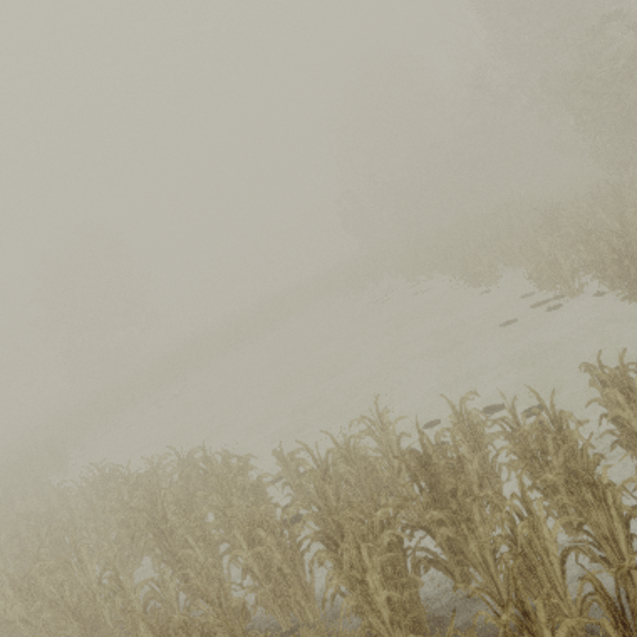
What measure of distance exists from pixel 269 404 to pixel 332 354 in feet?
13.4

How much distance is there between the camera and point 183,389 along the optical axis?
3135cm

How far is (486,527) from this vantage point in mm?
6405

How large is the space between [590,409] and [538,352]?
373 centimetres

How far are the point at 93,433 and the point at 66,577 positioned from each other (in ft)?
73.3

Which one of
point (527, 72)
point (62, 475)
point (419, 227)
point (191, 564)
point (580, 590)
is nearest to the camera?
point (580, 590)

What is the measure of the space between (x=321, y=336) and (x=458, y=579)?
21.6m

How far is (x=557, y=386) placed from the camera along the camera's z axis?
11.9m

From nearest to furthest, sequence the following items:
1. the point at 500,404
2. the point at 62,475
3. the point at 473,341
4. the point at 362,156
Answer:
the point at 500,404 → the point at 473,341 → the point at 62,475 → the point at 362,156

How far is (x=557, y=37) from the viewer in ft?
73.5

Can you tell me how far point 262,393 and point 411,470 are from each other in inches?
643

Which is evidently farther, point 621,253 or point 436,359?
point 436,359

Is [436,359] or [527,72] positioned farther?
[527,72]

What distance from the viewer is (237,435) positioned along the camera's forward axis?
19.2 metres

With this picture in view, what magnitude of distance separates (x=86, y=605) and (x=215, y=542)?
235cm

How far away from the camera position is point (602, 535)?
574 centimetres

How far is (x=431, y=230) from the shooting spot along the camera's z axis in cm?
3274

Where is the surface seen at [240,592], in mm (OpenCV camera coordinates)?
(-1373, 4682, 9573)

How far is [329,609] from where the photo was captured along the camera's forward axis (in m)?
8.09

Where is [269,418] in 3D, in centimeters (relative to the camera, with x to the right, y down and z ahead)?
(-181, 348, 1938)

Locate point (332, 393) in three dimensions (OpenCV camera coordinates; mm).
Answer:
(443, 2502, 18817)

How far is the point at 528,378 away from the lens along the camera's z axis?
1292 cm

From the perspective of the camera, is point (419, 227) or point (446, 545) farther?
point (419, 227)
